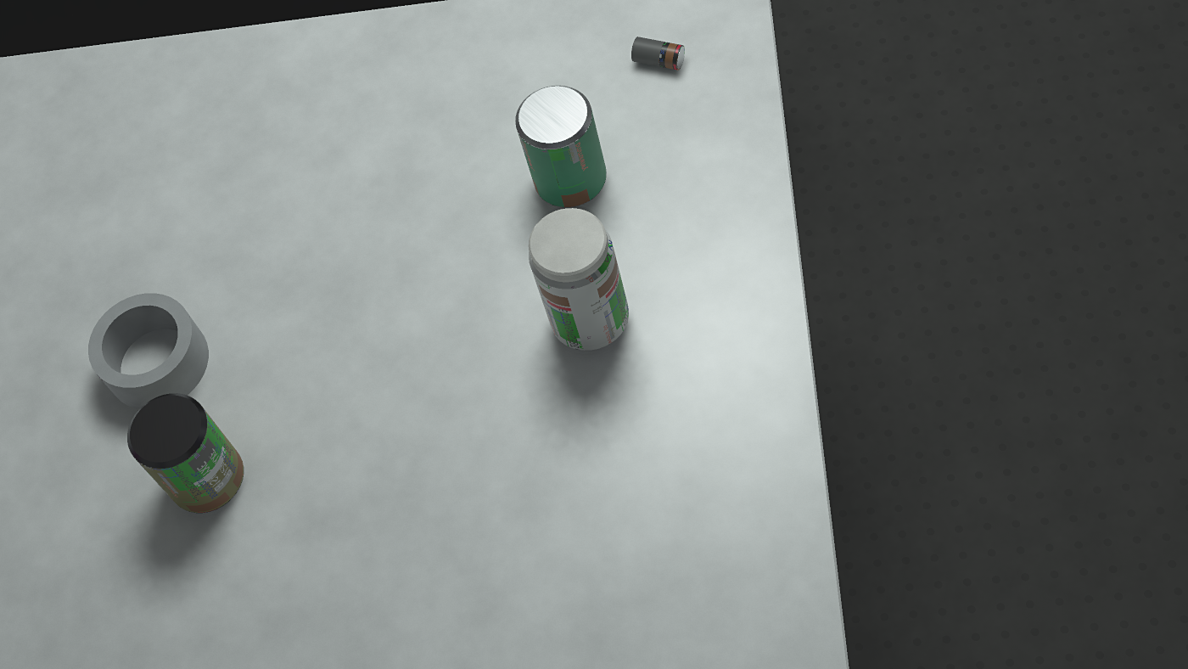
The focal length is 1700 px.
**Let me know the depth of the jar @ (578, 278).
A: 1.5 m
B: 2.3 m
C: 1.0 m**
A

**Is the separation between the battery @ (658, 53) and the camera under 0.9 m?
A: No
B: Yes**
A

**Depth reading at the surface at (603, 346)?
A: 2.6 m
B: 1.6 m**
B

**Say how far the surface at (603, 346) is from the surface at (660, 47).
A: 0.9 m
B: 0.3 m
C: 0.6 m**
B

**Identify the one closer to the camera: the surface at (809, 223) or the surface at (164, 373).
A: the surface at (809, 223)
B: the surface at (164, 373)**
B

**Tell me which of the surface at (596, 231) and the surface at (660, 47) is more distant from the lens.
A: the surface at (596, 231)
B: the surface at (660, 47)**
B

**I want to know how far the can @ (561, 146) is from the camera.
A: 2.6 m
B: 1.6 m**
B

